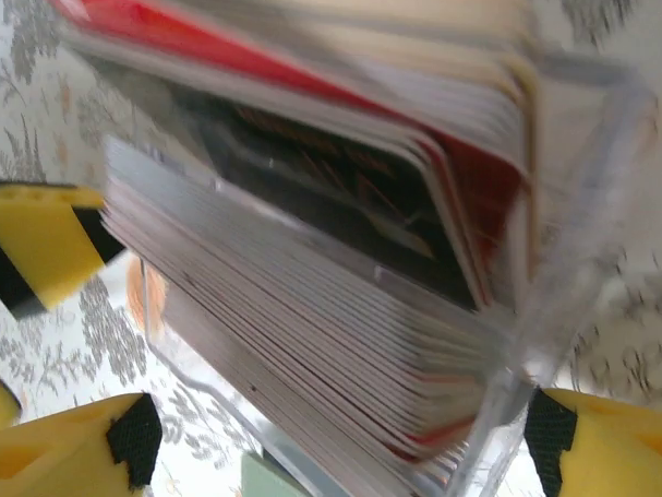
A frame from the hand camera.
line length the surface at (540, 31) to the surface at (576, 412) (metres):
0.084
camera-to-surface at (1, 309) distance (metres):
0.397
which farther the surface at (541, 97) vs the surface at (76, 133):
surface at (76, 133)
farther target (the surface at (576, 412), the surface at (57, 174)):
surface at (57, 174)
the surface at (636, 89) z distance from camera (metres):
0.089
